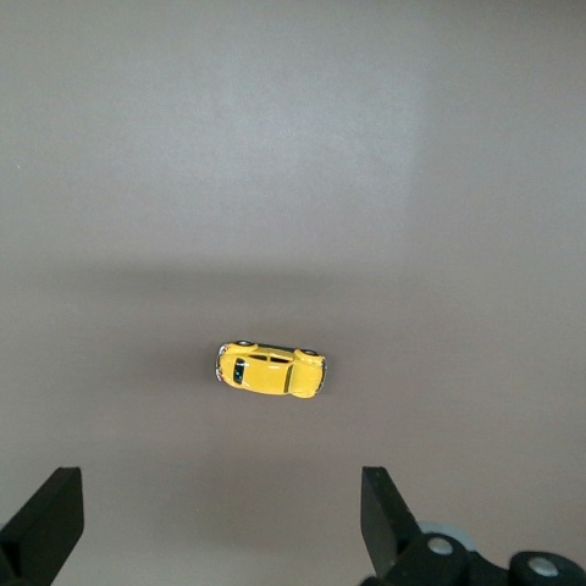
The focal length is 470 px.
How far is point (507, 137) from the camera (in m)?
0.454
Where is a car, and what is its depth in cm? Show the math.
Pixel: (266, 369)
Endpoints: (216, 362), (324, 376)
Size in the image = sqrt((324 - 216)^2 + (376 - 362)^2) = 109 px
Actual size ≈ 11.0 cm
Distance = focal length * actual size / size in the image = 470 * 11.0 / 109 = 47.4 cm
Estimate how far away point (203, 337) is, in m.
0.493
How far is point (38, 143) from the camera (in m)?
0.449
